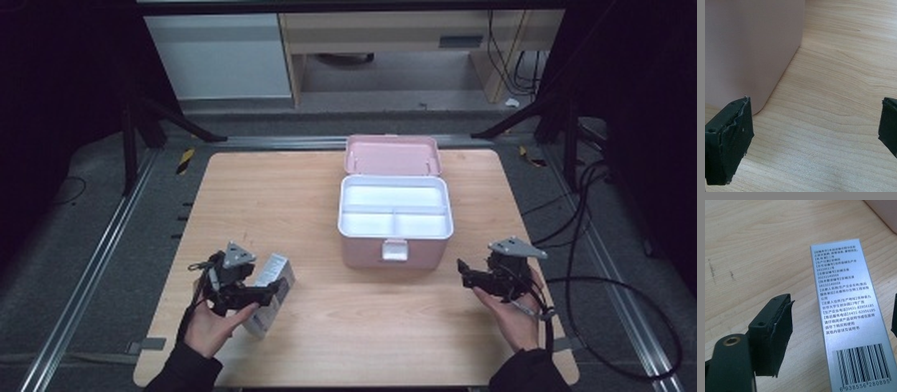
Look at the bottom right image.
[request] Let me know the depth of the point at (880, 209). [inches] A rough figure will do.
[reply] 9 in
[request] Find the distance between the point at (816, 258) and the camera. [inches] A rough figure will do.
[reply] 5 in
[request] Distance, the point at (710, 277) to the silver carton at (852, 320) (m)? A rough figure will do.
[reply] 0.20 m
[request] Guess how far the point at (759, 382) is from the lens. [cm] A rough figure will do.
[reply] 17 cm
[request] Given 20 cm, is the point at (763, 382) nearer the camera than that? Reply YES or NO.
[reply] YES
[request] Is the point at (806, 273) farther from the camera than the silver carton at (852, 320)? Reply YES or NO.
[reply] YES
